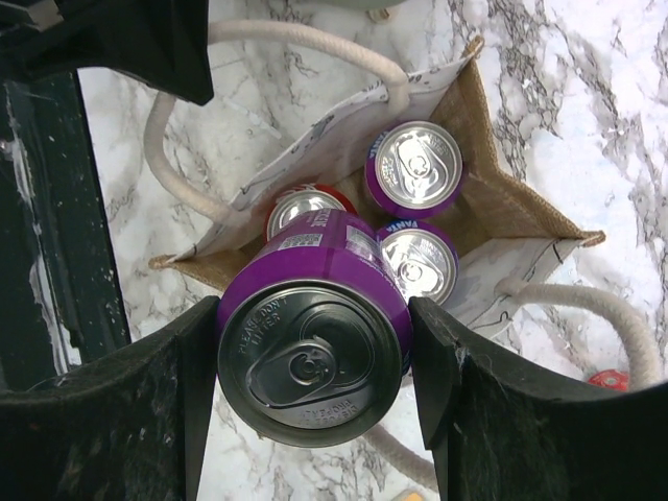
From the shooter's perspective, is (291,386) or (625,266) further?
(625,266)

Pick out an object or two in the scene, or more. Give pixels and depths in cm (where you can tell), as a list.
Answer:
- red-rimmed can (297, 209)
- purple beverage (310, 360): 11.5 cm

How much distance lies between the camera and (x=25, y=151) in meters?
0.376

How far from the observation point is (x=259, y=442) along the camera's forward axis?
0.384 meters

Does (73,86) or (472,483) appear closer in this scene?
(472,483)

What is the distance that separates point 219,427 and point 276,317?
1.050 feet

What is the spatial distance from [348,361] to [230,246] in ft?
0.713

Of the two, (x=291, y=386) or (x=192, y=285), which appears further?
(x=192, y=285)

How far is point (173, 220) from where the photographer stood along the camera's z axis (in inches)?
14.83

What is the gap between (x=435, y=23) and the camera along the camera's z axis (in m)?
0.361

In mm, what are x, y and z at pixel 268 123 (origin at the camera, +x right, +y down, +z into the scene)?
(-61, -116, 370)

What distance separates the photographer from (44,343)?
383 millimetres

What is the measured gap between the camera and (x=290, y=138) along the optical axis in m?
0.370

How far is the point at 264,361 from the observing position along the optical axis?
0.383ft

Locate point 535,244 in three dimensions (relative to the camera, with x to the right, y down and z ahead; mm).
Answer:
(124, -5, 254)

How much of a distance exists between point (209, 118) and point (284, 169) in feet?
0.560

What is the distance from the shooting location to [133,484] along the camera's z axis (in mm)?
75

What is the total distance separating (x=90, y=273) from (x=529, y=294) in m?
0.372
